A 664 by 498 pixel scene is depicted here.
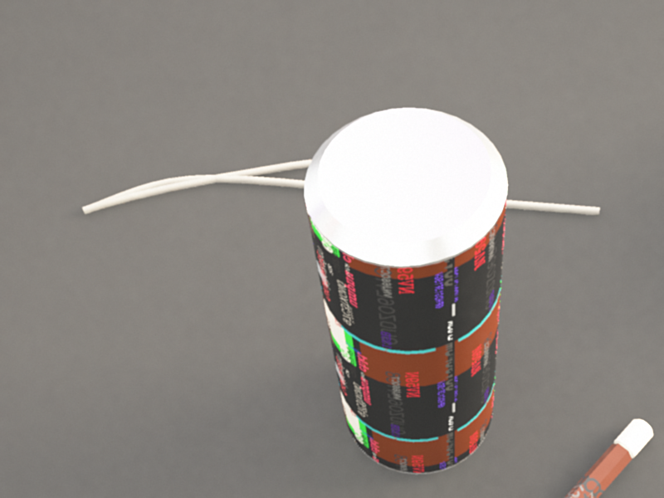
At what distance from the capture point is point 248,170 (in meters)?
0.451

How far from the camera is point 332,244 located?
267mm

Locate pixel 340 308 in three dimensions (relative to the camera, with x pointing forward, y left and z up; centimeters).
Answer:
(29.2, -0.2, -1.6)

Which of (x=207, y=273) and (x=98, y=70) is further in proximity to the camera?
(x=98, y=70)

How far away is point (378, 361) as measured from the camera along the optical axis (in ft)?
0.994

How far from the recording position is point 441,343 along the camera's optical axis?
29.3 centimetres

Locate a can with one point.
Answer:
(411, 280)

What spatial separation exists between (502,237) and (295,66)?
0.232m

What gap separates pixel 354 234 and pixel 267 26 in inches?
10.57

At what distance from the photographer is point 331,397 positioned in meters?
0.387

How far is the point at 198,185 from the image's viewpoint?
45.1 cm

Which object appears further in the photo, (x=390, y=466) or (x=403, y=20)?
(x=403, y=20)

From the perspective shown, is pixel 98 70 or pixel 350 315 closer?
pixel 350 315

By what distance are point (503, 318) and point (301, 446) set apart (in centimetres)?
9.1

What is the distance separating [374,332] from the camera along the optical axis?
0.290 m

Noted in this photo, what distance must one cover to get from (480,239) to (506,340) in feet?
0.453

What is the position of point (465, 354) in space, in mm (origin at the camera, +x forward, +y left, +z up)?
(304, -39, -31)

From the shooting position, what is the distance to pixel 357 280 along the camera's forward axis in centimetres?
27.2
